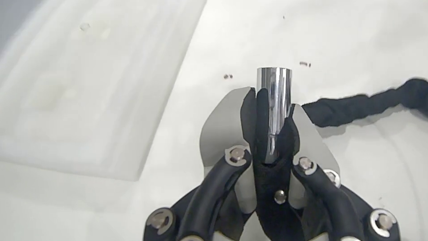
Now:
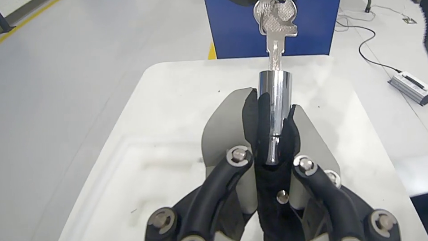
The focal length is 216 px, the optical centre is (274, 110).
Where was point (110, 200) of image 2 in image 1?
[62, 21]
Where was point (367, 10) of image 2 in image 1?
out of view
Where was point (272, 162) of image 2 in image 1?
moved
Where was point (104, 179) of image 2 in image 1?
[60, 4]
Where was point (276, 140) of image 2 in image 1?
moved
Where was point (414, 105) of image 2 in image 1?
out of view
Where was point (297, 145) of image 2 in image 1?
on the gripper
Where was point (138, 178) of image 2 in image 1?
out of view
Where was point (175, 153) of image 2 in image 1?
out of view
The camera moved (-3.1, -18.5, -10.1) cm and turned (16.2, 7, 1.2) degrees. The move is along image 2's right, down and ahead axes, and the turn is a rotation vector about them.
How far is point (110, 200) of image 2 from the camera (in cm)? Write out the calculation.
In image 1: (62, 21)
Lens distortion: too large to triangulate
Estimated depth ≈ 34.2 cm
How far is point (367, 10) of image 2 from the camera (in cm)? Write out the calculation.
In image 1: out of view, so can't triangulate
Estimated depth ≈ 241.6 cm
